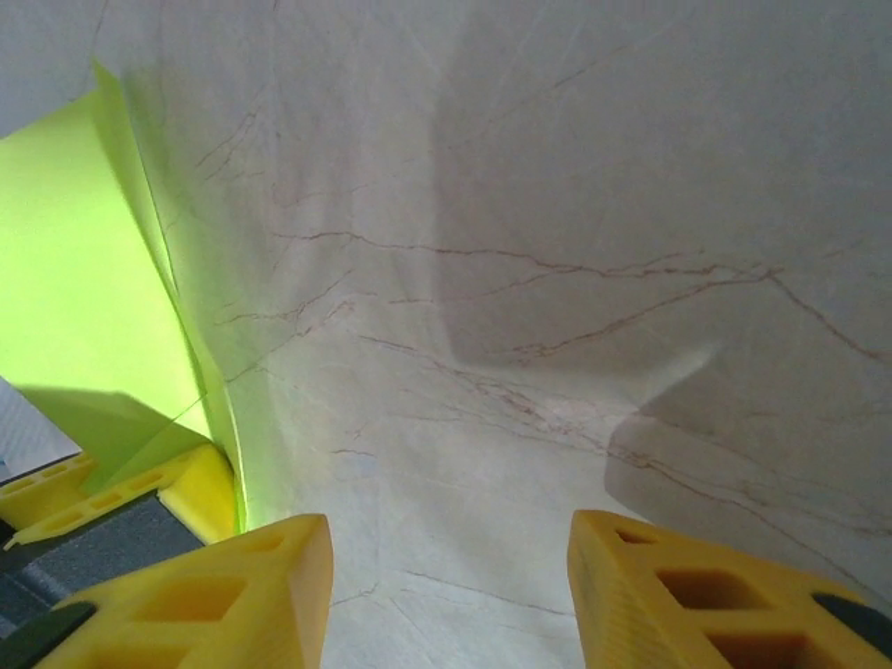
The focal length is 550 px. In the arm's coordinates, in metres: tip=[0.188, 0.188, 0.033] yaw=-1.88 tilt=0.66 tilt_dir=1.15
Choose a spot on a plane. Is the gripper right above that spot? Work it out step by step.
Plane: pixel (84, 279)
Going straight down, the gripper lands at: (521, 472)
Gap right in the picture ≈ -0.147 m
Gap up in the picture ≈ 0.021 m
Picture right, in the arm's axes = (cos(yaw), sin(yaw)) = (cos(-1.88), sin(-1.88)) = (-0.304, -0.953)
Picture up, in the arm's axes = (-sin(yaw), cos(yaw)) = (0.953, -0.304)
Move = gap right * picture right + gap up * picture up = -0.147 * (-0.304, -0.953) + 0.021 * (0.953, -0.304) = (0.065, 0.134) m
New position = tip + move = (0.188, 0.188) + (0.065, 0.134) = (0.253, 0.322) m
Distance to move = sqrt(0.065^2 + 0.134^2) = 0.149 m
Lined up (within 0.02 m)? 0.149 >= 0.02, so no
